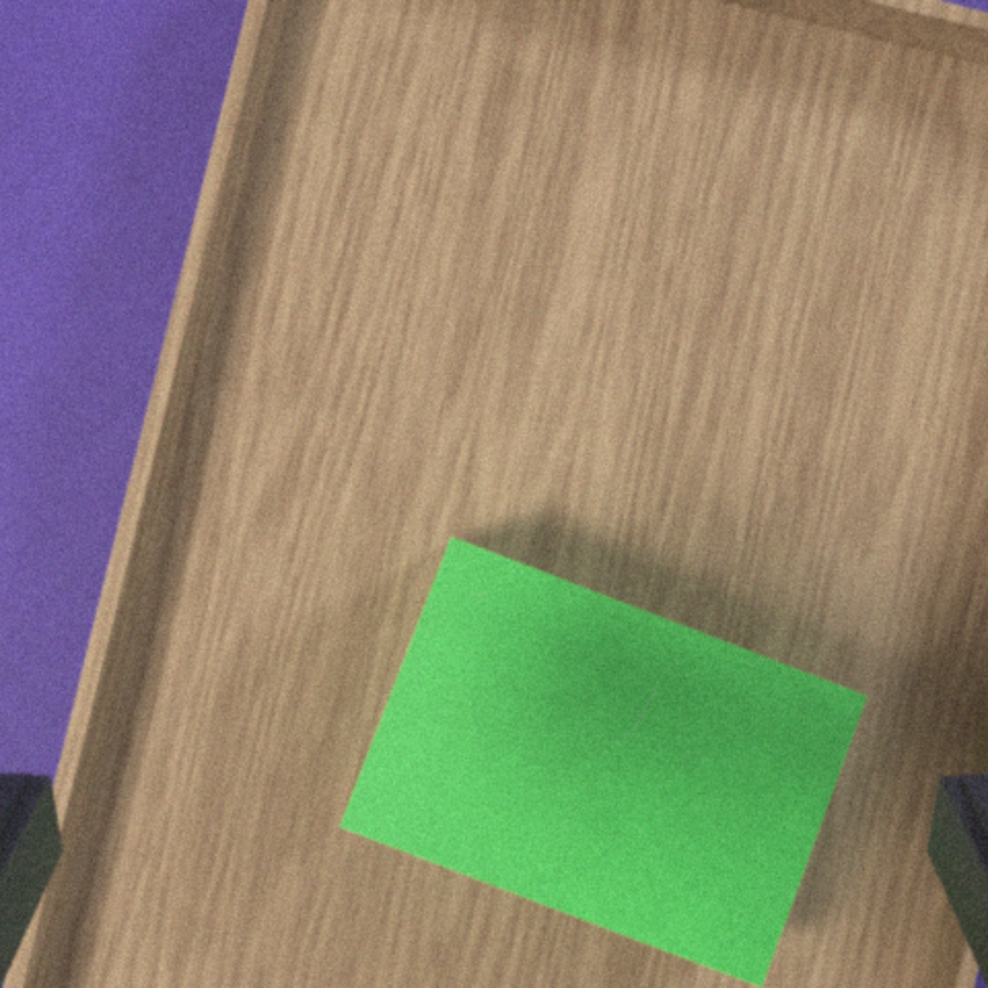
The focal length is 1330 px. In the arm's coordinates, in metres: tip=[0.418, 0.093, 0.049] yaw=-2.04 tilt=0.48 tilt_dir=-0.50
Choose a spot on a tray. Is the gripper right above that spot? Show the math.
Tray: at (608, 396)
Going straight down, the gripper lands at: (487, 712)
Error right in the picture ≈ 0.025 m
Error up in the picture ≈ 0.060 m
Picture right, in the arm's axes = (cos(yaw), sin(yaw)) = (cos(-2.04), sin(-2.04)) = (-0.452, -0.892)
Picture up, in the arm's axes = (-sin(yaw), cos(yaw)) = (0.892, -0.452)
Move = error right × picture right + error up × picture up = 0.025 × (-0.452, -0.892) + 0.060 × (0.892, -0.452) = (0.042, -0.049) m
Goal = tip + move = (0.418, 0.093) + (0.042, -0.049) = (0.460, 0.044) m
Length of the move = √(0.042² + (-0.049)²) = 0.065 m
Lined up (within 0.02 m)? 0.065 ≥ 0.02, so no
